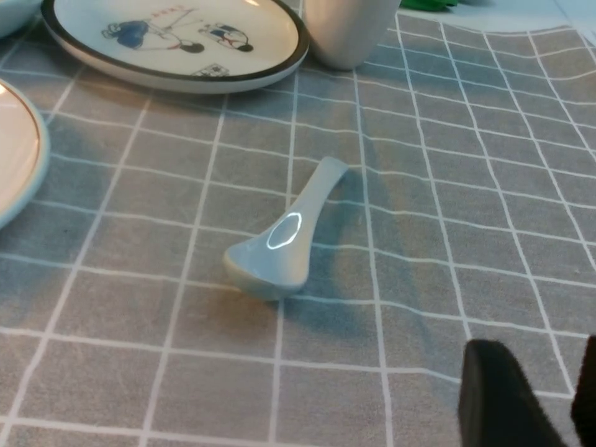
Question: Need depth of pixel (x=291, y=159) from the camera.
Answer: 14.5 in.

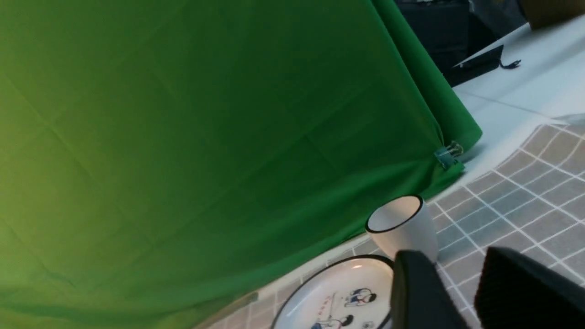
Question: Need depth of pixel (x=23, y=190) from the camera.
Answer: 27.7 in.

